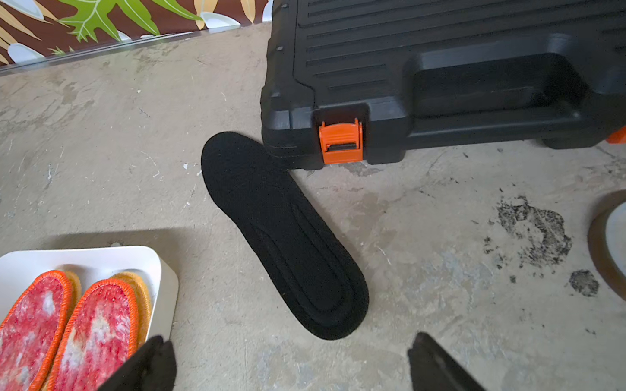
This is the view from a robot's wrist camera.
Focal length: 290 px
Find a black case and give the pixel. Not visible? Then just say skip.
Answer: [479, 39]
